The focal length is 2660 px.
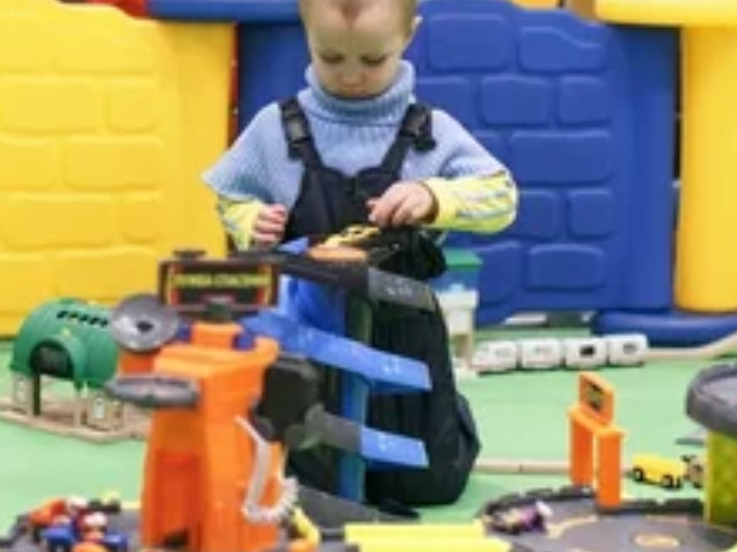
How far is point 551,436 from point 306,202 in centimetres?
91

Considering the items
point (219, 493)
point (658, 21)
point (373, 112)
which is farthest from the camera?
point (658, 21)

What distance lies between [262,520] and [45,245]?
2.53 meters

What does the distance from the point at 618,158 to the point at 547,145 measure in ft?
0.53

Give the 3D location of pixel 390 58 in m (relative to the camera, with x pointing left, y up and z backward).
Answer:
(-0.03, 0.33, -4.04)

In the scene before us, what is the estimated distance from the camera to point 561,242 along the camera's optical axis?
5.65 meters

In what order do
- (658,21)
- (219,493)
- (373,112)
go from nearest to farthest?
(219,493), (373,112), (658,21)

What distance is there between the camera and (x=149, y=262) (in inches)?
213

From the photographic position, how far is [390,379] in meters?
3.83

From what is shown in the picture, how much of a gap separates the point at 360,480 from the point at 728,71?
1980 millimetres

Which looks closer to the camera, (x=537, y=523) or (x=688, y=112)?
(x=537, y=523)

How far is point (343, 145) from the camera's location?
162 inches

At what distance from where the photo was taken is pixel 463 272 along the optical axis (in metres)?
5.13

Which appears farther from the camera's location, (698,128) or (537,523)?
(698,128)

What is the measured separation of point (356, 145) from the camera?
412 centimetres

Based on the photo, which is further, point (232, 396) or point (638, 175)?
point (638, 175)

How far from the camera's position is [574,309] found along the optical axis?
571 cm

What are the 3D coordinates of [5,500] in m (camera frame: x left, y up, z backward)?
(0.57, -0.35, -4.15)

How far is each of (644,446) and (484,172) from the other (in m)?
0.78

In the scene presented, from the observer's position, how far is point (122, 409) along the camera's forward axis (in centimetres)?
473

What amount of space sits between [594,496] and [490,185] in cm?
91

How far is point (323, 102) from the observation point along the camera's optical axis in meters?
4.15

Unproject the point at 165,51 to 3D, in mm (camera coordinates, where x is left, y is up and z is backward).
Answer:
(412, 457, -5393)
